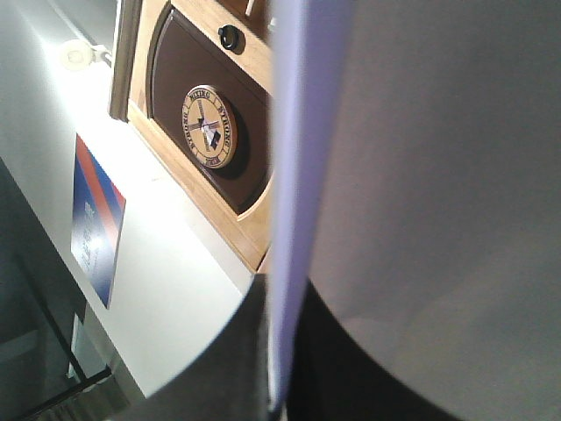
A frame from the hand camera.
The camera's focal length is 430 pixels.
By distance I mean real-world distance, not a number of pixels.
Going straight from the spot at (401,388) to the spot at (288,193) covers 4 cm.
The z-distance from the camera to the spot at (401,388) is 7 cm.
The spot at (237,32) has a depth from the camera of 89 cm.
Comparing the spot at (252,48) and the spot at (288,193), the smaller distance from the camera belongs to the spot at (288,193).
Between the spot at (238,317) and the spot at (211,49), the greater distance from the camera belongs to the spot at (211,49).
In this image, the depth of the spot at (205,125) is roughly 103 cm.
